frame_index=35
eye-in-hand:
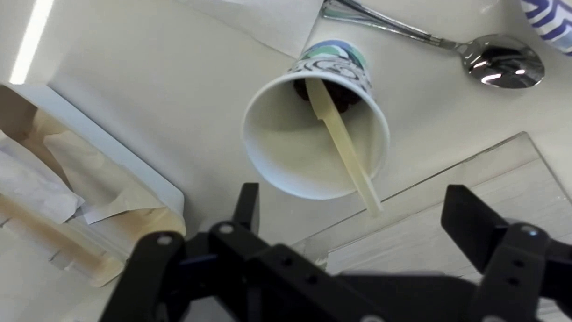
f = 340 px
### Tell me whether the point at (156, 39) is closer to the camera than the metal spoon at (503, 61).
No.

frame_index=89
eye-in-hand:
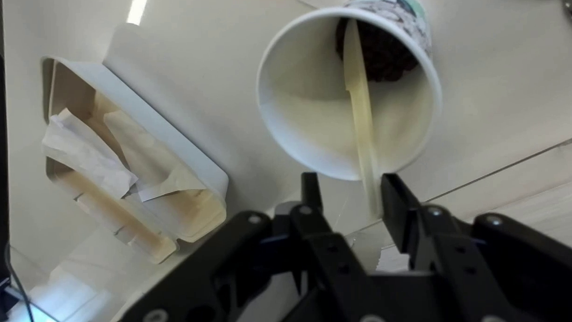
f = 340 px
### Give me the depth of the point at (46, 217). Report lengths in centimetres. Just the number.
73.2

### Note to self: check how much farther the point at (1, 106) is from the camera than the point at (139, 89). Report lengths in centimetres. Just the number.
180.9

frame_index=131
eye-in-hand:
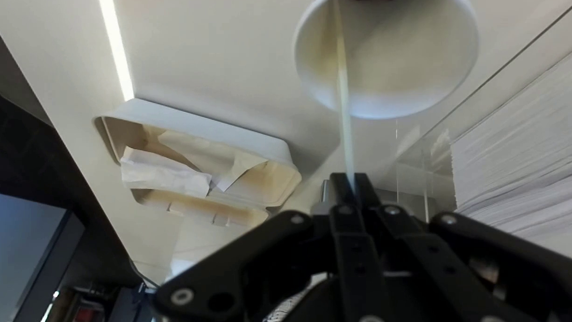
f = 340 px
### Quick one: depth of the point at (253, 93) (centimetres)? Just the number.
36.7

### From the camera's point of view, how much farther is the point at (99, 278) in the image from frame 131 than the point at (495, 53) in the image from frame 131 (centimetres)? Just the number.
477.8

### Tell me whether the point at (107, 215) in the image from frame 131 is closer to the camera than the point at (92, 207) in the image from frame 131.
Yes.

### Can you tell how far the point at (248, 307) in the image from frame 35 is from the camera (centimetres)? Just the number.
9.8

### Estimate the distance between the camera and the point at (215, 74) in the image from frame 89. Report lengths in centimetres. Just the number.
32.3

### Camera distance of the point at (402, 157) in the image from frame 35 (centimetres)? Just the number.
32.3

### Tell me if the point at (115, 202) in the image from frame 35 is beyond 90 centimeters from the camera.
No.

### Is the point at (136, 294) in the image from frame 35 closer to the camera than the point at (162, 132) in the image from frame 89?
Yes.

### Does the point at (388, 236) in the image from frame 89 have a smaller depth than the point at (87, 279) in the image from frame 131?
Yes.

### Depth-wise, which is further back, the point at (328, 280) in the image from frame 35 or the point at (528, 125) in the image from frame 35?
point at (528, 125) in the image from frame 35

